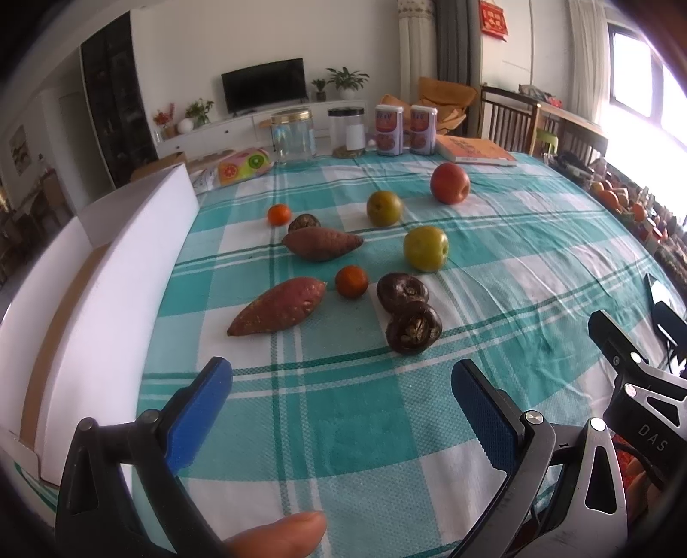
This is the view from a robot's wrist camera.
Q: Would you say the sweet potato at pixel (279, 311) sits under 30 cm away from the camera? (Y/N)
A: Y
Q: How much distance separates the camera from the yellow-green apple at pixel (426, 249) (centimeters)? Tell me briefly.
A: From the lens, the yellow-green apple at pixel (426, 249) is about 25.8 cm away.
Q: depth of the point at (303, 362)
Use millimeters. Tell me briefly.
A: The depth of the point at (303, 362) is 218 mm.
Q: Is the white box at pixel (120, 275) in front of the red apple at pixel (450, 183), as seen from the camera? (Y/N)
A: Y
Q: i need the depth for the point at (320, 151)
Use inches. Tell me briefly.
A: In this image, the depth of the point at (320, 151) is roughly 22.6 in.
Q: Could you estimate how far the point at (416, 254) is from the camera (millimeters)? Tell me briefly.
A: From where the picture was taken, the point at (416, 254) is about 266 mm away.
